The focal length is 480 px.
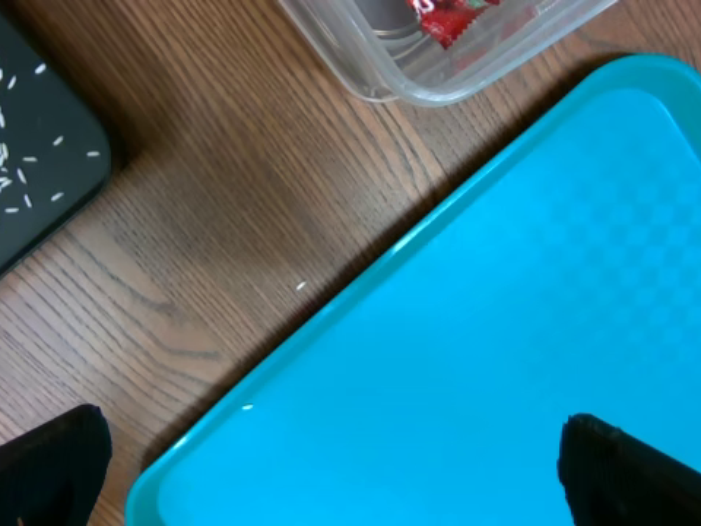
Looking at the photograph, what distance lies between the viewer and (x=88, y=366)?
0.862ft

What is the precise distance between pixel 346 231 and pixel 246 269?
59 millimetres

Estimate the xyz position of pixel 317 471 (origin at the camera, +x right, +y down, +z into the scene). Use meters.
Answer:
(-0.021, 0.131, 0.296)

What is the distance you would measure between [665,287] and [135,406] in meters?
0.324

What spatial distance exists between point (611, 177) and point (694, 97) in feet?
0.177

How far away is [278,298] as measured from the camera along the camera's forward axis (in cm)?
26.5

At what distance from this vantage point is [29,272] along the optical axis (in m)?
0.245

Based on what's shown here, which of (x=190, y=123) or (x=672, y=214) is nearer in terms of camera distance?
(x=190, y=123)

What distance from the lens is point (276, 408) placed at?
0.921ft

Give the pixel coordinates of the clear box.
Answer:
(451,73)

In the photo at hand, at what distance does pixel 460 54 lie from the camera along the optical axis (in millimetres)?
209

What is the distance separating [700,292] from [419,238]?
0.183m

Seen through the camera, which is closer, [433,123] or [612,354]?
[433,123]

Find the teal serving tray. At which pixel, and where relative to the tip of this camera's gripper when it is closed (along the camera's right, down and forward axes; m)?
[525,322], offset (0.107, 0.001, 0.190)

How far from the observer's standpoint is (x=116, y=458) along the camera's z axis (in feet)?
0.920

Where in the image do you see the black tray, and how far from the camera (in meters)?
(29, 162), 0.227 meters

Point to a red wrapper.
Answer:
[451, 19]

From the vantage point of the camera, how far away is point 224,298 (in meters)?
0.262

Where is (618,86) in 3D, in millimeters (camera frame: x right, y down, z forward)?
(140, -92, 251)

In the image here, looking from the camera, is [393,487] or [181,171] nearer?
[181,171]

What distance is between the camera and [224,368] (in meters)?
0.273
